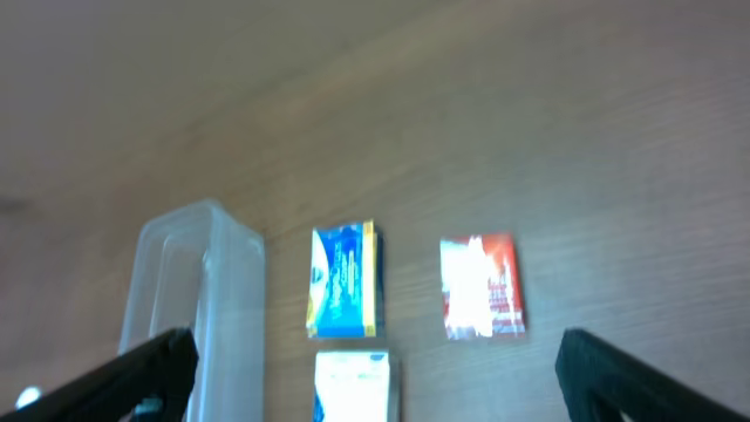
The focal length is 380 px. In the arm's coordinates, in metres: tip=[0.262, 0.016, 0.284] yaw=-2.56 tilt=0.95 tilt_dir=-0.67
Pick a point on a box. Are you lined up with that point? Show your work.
Box: at (345, 304)
Spot straight below the gripper: (506, 383)
Gap right in the image ≈ -0.152 m
Gap up in the image ≈ 0.078 m
Image right, in the arm's axes = (cos(yaw), sin(yaw)) = (cos(-2.56), sin(-2.56)) = (-0.836, -0.549)
Image up, in the arm's axes = (-sin(yaw), cos(yaw)) = (0.549, -0.836)
Move = gap right × image right + gap up × image up = -0.152 × (-0.836, -0.549) + 0.078 × (0.549, -0.836) = (0.170, 0.018) m
Goal = tip + move = (0.262, 0.016) + (0.170, 0.018) = (0.432, 0.034) m
Distance to move = √(0.170² + 0.018²) = 0.171 m
Lined up (within 0.02 m)? 0.171 ≥ 0.02, so no
